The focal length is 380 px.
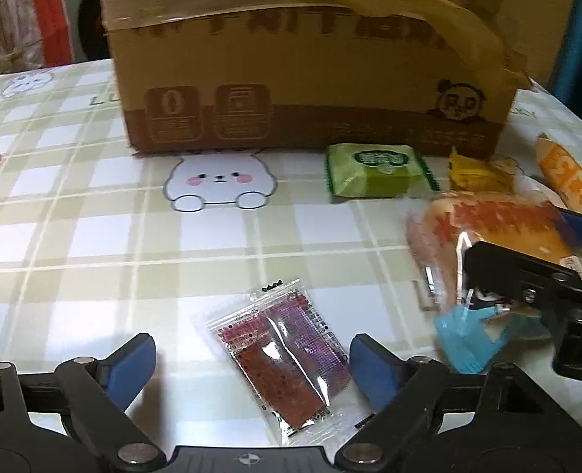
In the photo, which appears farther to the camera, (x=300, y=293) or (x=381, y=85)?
(x=381, y=85)

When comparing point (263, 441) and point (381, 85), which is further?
point (381, 85)

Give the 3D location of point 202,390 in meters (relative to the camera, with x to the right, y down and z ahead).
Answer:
(-0.035, 0.062, 0.144)

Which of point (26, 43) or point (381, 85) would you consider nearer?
point (381, 85)

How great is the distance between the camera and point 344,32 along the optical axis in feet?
0.667

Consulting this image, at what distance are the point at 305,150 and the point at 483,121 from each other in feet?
0.467

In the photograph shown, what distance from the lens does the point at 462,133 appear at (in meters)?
0.267

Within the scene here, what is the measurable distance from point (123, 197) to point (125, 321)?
0.091 m

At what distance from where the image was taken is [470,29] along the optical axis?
15.5 cm

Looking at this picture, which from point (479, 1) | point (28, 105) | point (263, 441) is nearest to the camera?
point (263, 441)

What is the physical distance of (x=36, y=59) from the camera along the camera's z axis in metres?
0.798

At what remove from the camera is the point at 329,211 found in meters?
0.225

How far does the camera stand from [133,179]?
0.232 metres

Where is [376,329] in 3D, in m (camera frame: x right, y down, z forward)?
(0.040, 0.043, 0.172)

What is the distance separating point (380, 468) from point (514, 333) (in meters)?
0.125

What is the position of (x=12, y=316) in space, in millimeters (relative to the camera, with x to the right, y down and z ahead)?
(-139, 39, 153)

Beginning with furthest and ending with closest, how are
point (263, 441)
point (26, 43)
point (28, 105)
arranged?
point (26, 43) → point (28, 105) → point (263, 441)

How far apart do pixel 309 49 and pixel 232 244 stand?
0.123 meters

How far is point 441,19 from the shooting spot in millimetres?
158

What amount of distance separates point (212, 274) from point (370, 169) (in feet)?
0.380

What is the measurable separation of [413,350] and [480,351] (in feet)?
0.104

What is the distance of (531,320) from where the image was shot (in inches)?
5.72

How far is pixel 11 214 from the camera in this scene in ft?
0.665
